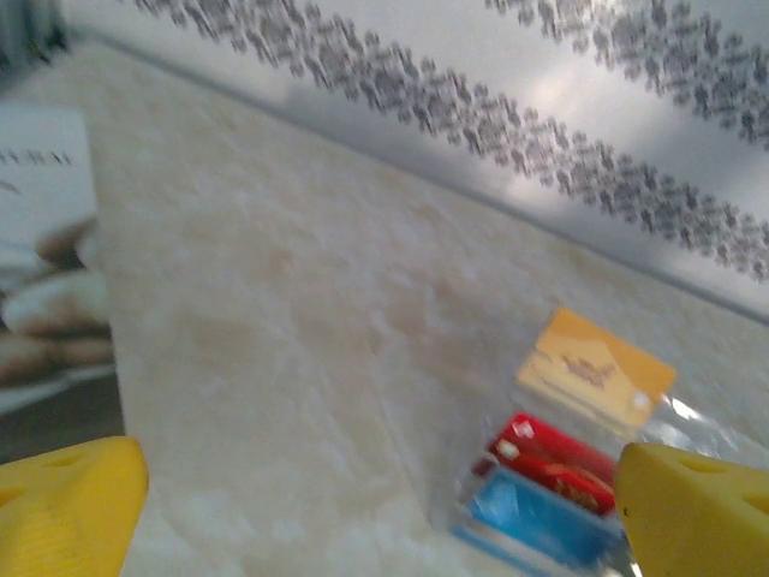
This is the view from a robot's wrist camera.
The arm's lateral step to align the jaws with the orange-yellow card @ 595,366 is 0.131 m to the right.
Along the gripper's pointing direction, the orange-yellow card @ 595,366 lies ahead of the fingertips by 0.169 m.
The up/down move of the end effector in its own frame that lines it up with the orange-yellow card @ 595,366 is 0.093 m down.
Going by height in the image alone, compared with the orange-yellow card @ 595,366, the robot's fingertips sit lower.
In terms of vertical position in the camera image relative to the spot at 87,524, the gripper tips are further up.
